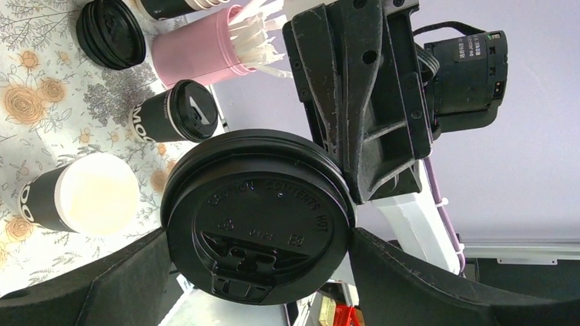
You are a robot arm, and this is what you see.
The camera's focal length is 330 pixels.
true distance the pink stirrer cup at pixel (196, 50) to the black lid at pixel (258, 216) (centimeters):
46.7
the black lid at pixel (258, 216) width (centimeters):
7.8
the pink stirrer cup at pixel (196, 50) distance to camera (centimeters):
52.6
distance from camera to the black lid at pixel (258, 216) (centimeters):
13.5
